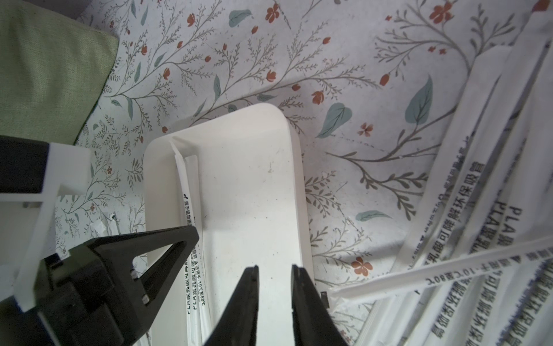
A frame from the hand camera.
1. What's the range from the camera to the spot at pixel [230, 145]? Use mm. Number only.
219
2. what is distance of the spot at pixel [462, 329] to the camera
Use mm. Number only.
124
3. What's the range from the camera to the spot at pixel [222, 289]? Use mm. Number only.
217
